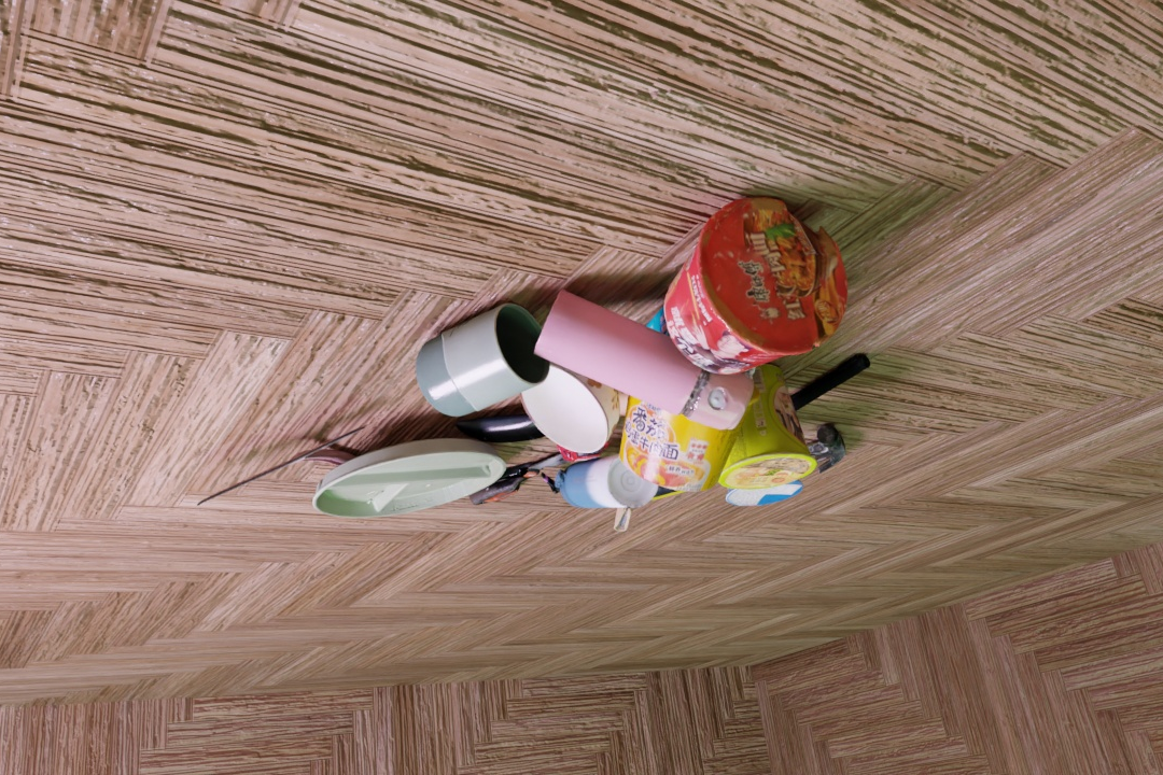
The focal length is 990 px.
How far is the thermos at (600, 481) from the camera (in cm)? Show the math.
Edges: (555, 487), (657, 485)
Physical span across the line of sight ≈ 12.5 cm
Span in the image = sqrt((657 - 555)^2 + (487 - 485)^2) = 102 px
Distance from the camera = focal length * physical span / span in the image = 990 * 12.5 / 102 = 121.3 cm
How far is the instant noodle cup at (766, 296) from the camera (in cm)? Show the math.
Edges: (666, 292), (847, 291)
Physical span across the line of sight ≈ 15.4 cm
Span in the image = sqrt((847 - 666)^2 + (292 - 291)^2) = 181 px
Distance from the camera = focal length * physical span / span in the image = 990 * 15.4 / 181 = 84.2 cm
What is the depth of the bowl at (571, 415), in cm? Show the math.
Edges: (520, 395), (612, 433)
Physical span across the line of sight ≈ 10.4 cm
Span in the image = sqrt((612 - 520)^2 + (433 - 395)^2) = 100 px
Distance from the camera = focal length * physical span / span in the image = 990 * 10.4 / 100 = 103.0 cm
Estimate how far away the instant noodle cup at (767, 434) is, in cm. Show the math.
Edges: (767, 364), (767, 488)
Physical span across the line of sight ≈ 14.3 cm
Span in the image = 488 - 364 = 124 px
Distance from the camera = focal length * physical span / span in the image = 990 * 14.3 / 124 = 114.2 cm
